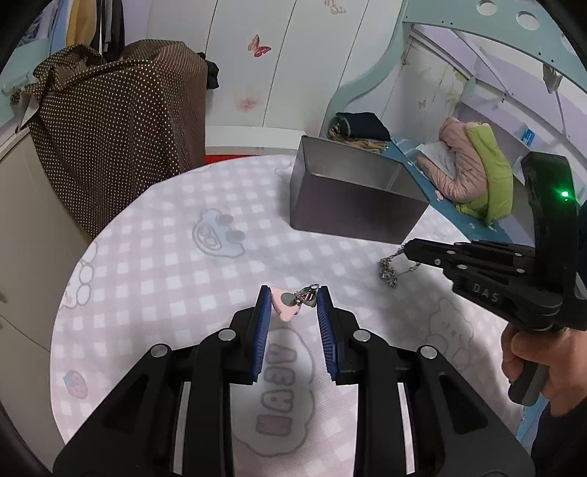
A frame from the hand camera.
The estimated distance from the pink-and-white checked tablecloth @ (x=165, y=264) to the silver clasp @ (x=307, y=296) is 125 mm.
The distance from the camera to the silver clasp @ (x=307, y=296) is 134 mm.
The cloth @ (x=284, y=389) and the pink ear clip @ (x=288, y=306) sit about 61 mm from each other.
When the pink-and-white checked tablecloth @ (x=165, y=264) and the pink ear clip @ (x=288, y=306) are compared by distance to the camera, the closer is the pink ear clip.
